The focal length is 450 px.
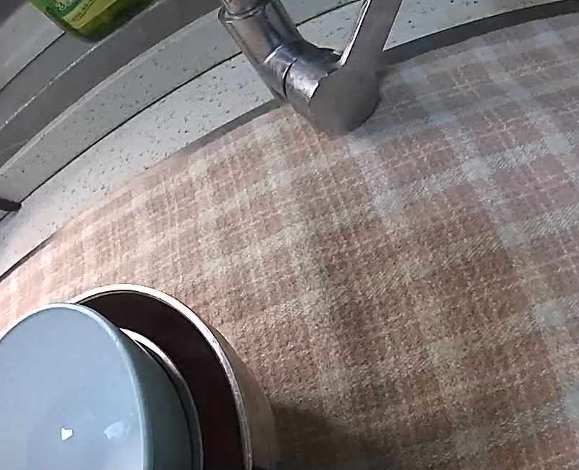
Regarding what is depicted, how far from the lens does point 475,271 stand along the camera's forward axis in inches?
7.33

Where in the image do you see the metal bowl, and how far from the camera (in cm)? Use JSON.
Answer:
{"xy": [241, 392], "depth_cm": 11.8}

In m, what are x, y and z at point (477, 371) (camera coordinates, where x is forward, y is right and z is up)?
(0.165, 0.078, -0.051)

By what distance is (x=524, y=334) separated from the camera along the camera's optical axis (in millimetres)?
165

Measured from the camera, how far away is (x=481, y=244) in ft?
0.626

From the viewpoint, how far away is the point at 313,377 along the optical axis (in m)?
0.190

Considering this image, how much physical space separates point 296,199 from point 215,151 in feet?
0.249

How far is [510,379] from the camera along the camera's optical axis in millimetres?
159

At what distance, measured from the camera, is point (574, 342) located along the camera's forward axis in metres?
0.154

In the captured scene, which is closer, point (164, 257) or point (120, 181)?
point (164, 257)

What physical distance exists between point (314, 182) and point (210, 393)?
14.7cm

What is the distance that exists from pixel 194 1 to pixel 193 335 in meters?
0.340

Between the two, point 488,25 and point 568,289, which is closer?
point 568,289

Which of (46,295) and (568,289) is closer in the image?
(568,289)

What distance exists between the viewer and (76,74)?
38.5cm

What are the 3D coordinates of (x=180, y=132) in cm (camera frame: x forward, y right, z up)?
(38.0, -9.2, 9.4)

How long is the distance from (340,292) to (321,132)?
10.3 cm

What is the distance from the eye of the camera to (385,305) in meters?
0.196
